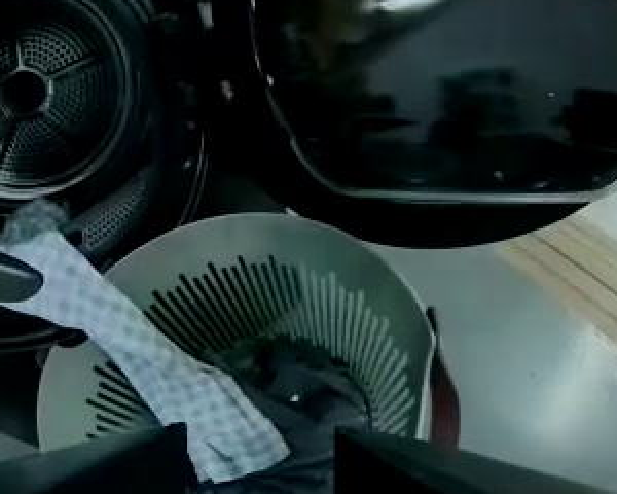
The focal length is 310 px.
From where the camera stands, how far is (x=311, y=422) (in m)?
0.340

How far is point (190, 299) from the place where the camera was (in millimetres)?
397

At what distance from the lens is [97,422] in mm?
257

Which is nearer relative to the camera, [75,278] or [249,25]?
[249,25]

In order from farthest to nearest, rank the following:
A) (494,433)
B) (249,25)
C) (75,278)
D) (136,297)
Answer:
(494,433) → (136,297) → (75,278) → (249,25)

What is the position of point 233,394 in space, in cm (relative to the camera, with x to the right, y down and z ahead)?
(-8.9, 17.9, 34.5)

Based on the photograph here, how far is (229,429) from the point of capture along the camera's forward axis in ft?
1.054

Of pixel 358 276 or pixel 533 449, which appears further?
pixel 533 449

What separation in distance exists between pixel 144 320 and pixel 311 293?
0.680 ft

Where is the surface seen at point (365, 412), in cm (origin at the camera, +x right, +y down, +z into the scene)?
(7.5, 20.3, 35.5)

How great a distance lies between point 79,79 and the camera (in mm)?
529

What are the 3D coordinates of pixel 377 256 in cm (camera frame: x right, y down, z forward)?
(6.0, 0.8, 27.1)

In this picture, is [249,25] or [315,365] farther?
[315,365]

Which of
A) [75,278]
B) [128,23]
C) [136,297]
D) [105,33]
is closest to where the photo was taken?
[128,23]

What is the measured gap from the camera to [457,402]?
22.1cm

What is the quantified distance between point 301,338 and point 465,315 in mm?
311

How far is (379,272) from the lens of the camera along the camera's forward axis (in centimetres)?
27.9

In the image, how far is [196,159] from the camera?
0.338 metres

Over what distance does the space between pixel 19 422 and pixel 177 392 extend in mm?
327

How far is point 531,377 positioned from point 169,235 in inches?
23.86

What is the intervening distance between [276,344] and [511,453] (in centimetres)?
41.5

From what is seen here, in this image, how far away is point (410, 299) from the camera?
0.797 feet

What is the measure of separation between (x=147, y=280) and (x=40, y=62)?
56.9cm
